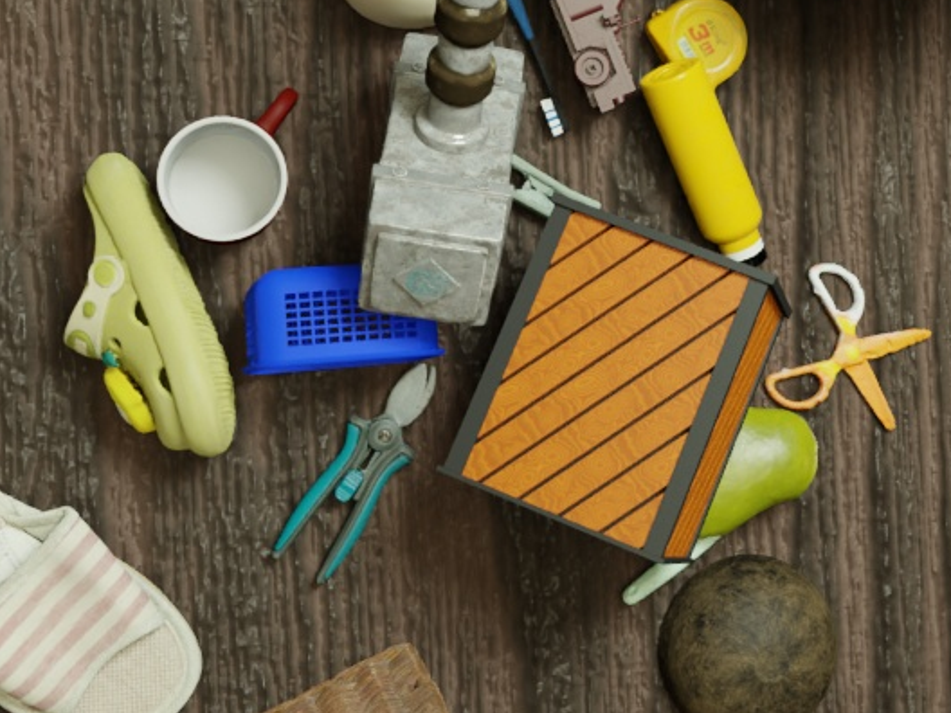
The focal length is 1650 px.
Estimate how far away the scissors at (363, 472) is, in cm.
103.4
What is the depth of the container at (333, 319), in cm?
100.2
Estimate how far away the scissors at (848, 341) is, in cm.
113.3
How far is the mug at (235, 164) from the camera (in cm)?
99.7
